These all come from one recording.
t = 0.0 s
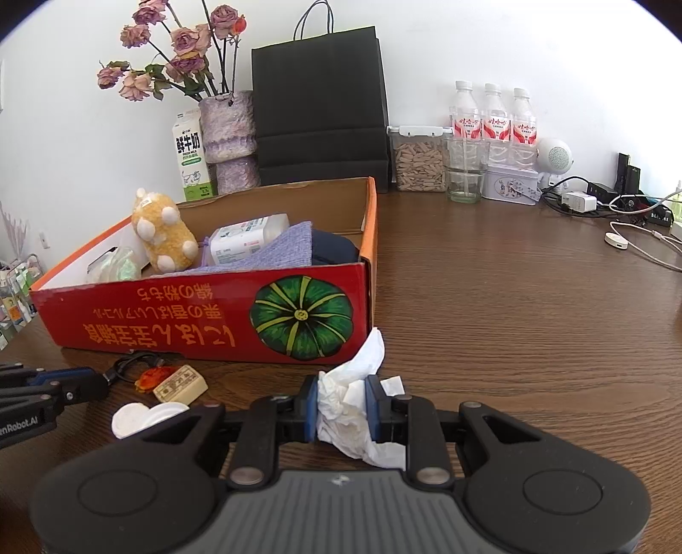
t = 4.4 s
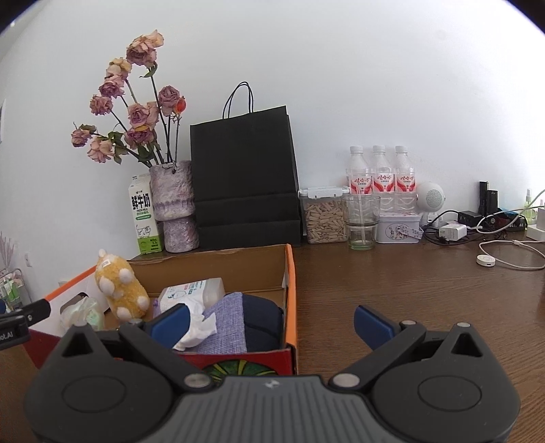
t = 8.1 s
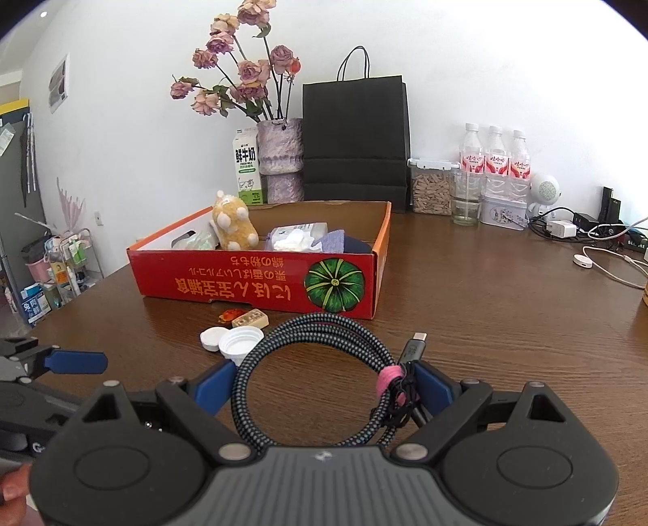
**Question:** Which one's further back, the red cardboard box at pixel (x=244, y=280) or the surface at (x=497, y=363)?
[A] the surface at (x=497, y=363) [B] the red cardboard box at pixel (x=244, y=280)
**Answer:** B

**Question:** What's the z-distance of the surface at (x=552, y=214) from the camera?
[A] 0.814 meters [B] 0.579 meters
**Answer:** B

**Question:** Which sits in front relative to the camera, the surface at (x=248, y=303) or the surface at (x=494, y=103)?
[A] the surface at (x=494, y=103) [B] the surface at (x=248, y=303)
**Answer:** B

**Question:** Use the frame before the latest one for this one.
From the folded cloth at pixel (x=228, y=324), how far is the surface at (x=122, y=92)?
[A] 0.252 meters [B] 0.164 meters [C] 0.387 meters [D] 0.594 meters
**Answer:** D

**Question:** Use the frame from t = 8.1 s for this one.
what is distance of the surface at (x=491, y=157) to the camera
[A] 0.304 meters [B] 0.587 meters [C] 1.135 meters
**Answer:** B

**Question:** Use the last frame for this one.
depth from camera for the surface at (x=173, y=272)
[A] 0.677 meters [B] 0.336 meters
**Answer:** B

